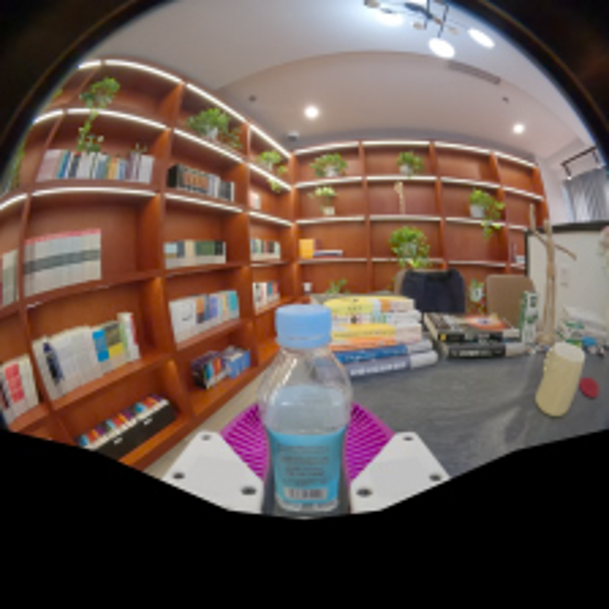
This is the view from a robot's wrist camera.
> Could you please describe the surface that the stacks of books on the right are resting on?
A dark grey tabletop
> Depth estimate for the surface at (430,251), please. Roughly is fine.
7 ft.
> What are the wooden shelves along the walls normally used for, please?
They are normally used for storing and displaying books and decorations.
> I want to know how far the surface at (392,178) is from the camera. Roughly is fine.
7 ft.
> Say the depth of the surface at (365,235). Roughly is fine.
8 ft.
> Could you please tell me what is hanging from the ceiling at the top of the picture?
It is a light fixture with several round lamps.
